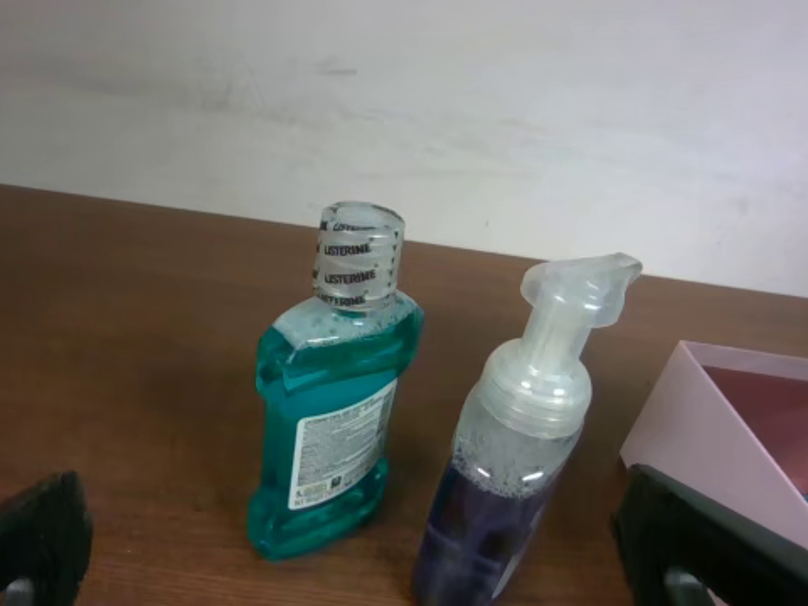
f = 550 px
- Is the gripper pointing at the teal mouthwash bottle tightly enough, meaning within 2 centimeters?
= No.
- Does the TCP fall short of the teal mouthwash bottle after 20 centimeters along its heading?
= No.
